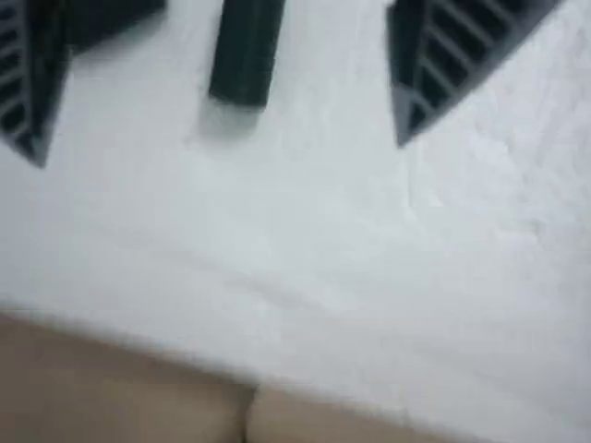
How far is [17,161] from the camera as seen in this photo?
30.2cm

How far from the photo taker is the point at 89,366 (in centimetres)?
27.9

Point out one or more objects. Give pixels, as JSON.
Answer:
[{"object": "wooden table", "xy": [121, 388]}, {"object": "sleeve", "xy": [245, 51]}]
